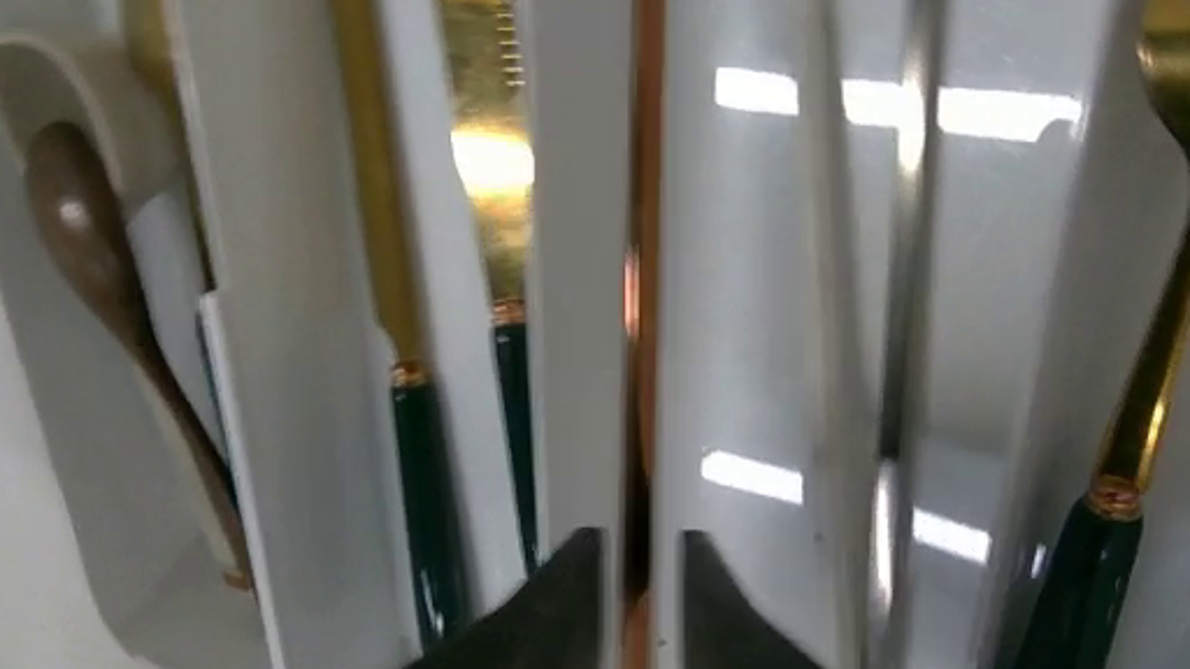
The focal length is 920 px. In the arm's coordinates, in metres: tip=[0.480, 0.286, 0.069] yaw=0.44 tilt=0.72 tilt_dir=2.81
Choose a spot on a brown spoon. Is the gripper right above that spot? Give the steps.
Brown spoon: pixel (68, 189)
Spot straight below the gripper: (750, 468)
Error right in the image ≈ -0.173 m
Error up in the image ≈ 0.046 m
Image right, in the arm's axes = (cos(yaw), sin(yaw)) = (cos(0.44), sin(0.44)) = (0.905, 0.426)
Image up, in the arm's axes = (-sin(yaw), cos(yaw)) = (-0.426, 0.905)
Move = error right · image right + error up · image up = -0.173 · (0.905, 0.426) + 0.046 · (-0.426, 0.905) = (-0.176, -0.032) m
Goal = tip + move = (0.480, 0.286) + (-0.176, -0.032) = (0.304, 0.254) m
Length of the move = √((-0.176)² + (-0.032)²) = 0.179 m
Lined up (within 0.02 m)? 0.179 ≥ 0.02, so no
